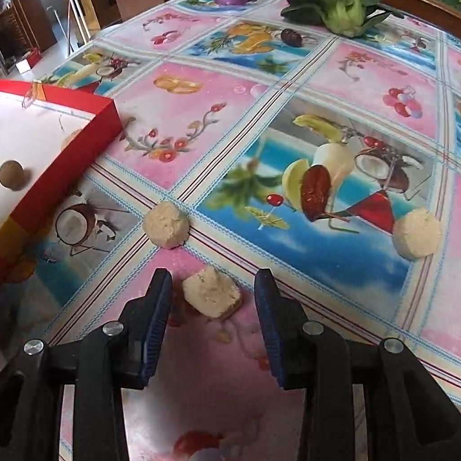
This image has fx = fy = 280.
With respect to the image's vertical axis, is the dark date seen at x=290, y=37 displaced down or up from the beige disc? up
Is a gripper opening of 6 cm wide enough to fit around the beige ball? Yes
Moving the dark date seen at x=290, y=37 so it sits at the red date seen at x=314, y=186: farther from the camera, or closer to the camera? closer
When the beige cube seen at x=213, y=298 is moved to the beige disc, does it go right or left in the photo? right
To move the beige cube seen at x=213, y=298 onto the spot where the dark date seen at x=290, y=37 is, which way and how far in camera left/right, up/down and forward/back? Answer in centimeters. right 8.5, up 22.3, forward 13.8
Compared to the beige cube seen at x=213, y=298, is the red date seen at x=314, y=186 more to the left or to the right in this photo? right
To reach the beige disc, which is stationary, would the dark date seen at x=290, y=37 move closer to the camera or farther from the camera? closer
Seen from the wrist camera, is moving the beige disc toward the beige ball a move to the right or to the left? left
